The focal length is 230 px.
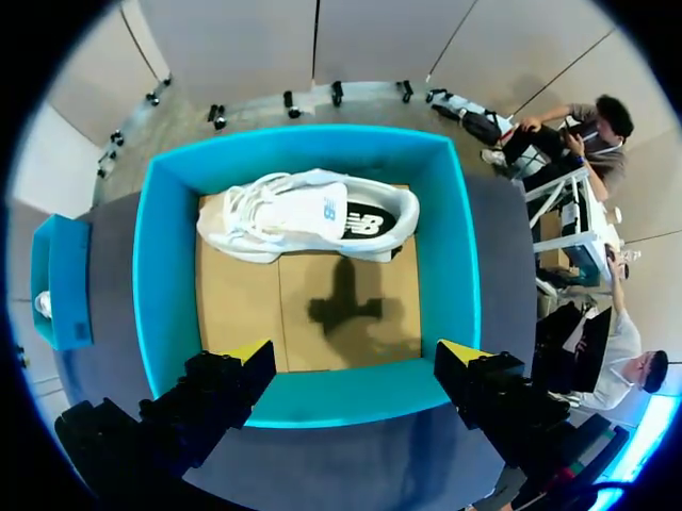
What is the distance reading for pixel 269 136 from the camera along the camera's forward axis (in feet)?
0.64

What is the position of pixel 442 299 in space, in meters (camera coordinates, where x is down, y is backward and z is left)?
(0.048, -0.272, -0.112)

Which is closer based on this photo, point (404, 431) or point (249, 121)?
point (404, 431)

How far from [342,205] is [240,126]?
54.72 inches

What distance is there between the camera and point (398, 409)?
0.611 feet

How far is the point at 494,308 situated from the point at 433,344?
0.17m

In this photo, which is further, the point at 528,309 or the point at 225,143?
the point at 528,309

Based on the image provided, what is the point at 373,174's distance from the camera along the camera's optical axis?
0.31m

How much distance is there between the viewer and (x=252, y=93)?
3.248ft

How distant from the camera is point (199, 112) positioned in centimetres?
105.4

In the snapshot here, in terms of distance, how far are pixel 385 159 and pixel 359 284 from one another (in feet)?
0.59

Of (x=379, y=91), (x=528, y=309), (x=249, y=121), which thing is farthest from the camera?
(x=379, y=91)

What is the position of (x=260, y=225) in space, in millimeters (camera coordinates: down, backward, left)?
(-41, -229, 104)

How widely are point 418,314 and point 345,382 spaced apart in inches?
5.98

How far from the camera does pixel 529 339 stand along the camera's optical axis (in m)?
0.38

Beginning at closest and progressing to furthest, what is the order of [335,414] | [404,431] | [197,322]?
1. [335,414]
2. [197,322]
3. [404,431]

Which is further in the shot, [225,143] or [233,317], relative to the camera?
[233,317]

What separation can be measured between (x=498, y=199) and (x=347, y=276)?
35.8 centimetres

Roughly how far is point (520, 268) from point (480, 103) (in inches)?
67.63

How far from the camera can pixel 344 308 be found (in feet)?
1.05

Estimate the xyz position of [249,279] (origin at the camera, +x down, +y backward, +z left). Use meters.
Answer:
(0.025, -0.302, 0.155)

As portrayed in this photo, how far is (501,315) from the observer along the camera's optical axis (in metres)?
0.37

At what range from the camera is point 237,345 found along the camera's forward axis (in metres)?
0.29
